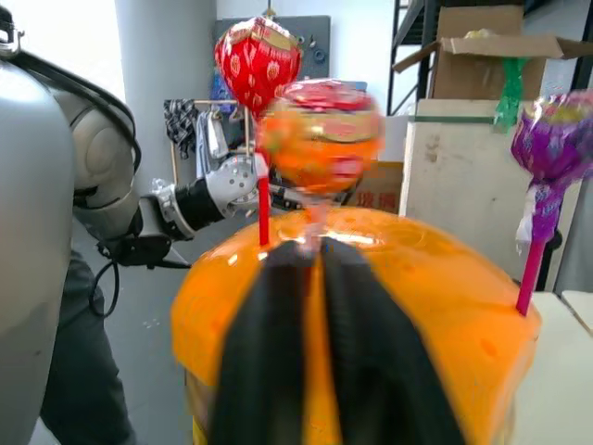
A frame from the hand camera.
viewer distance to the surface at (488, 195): 93 cm
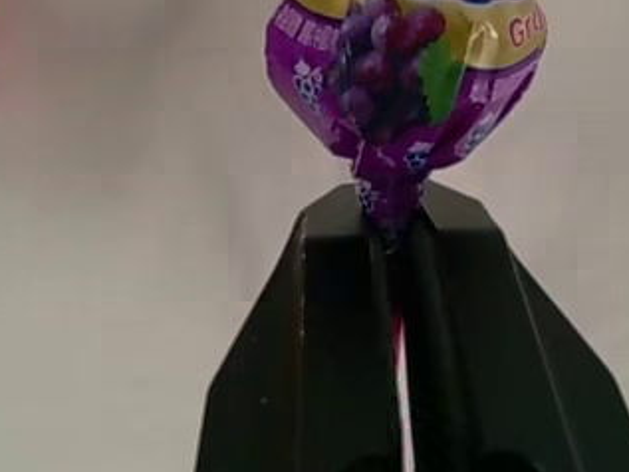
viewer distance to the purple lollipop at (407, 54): 8 cm
